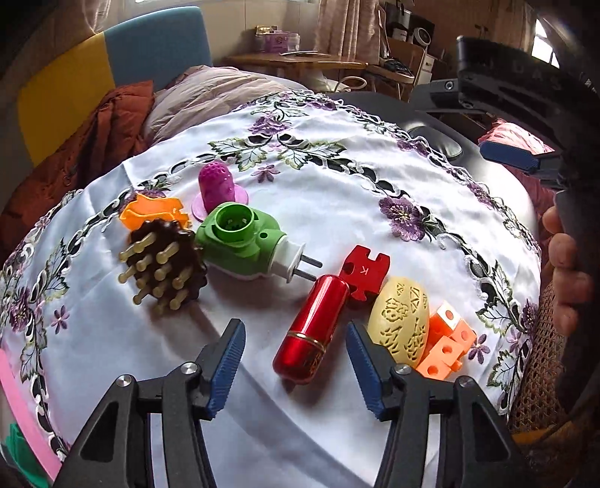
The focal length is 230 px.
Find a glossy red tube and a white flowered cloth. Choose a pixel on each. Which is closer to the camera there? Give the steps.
Glossy red tube: at (299, 356), depth ≈ 11.7 cm
White flowered cloth: at (340, 176), depth ≈ 24.0 cm
Compare the depths: 11.7 < 24.0
Answer: glossy red tube
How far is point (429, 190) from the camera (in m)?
0.243
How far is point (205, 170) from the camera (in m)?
0.175
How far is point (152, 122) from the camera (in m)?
0.391
